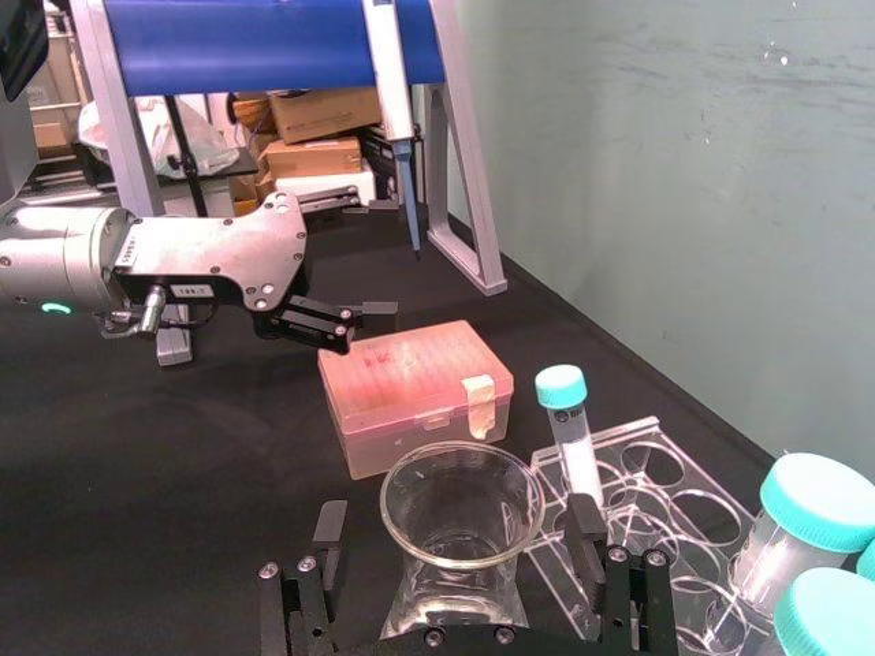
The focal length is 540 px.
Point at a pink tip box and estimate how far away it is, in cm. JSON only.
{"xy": [405, 390], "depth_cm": 34.5}
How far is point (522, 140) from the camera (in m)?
1.19
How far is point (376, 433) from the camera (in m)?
0.33
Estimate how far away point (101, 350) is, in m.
0.47
